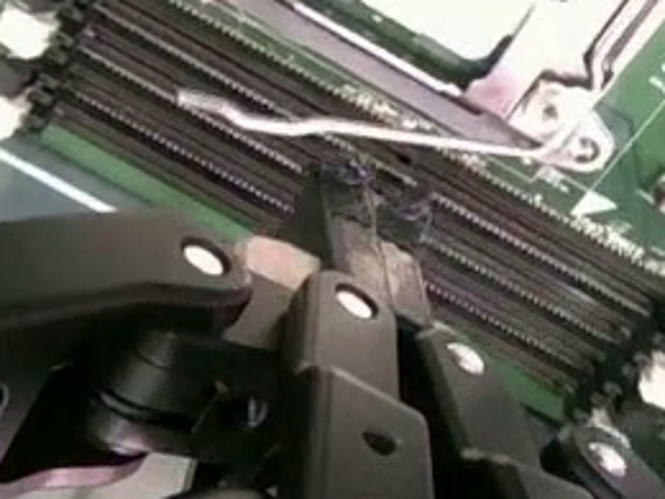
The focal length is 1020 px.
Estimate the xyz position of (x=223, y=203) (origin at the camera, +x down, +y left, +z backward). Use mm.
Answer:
(-10, 24, -223)

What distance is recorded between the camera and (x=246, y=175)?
218 millimetres

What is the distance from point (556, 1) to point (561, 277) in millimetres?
62

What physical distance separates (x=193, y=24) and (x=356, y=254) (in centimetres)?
8.5

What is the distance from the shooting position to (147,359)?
0.343 feet

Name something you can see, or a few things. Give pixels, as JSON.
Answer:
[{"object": "thin wire locking lever", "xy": [269, 126]}]

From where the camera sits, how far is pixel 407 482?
8.7 centimetres

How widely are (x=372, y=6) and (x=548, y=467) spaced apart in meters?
0.101

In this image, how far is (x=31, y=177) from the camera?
0.219 m

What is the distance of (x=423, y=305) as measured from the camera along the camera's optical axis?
13.3 centimetres

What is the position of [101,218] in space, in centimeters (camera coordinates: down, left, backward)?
(-0.3, 2.5, -10.8)

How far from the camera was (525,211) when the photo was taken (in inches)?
8.38

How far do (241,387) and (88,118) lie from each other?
0.399ft

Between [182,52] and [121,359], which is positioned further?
[182,52]

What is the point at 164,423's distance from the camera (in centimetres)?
10.8

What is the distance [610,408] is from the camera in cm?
22.1

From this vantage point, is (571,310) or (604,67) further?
(571,310)

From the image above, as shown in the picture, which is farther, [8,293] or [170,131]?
[170,131]
